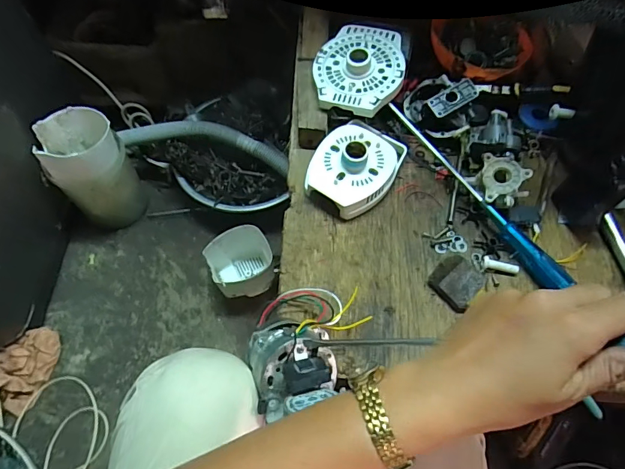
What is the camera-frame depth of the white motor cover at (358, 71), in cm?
56.1
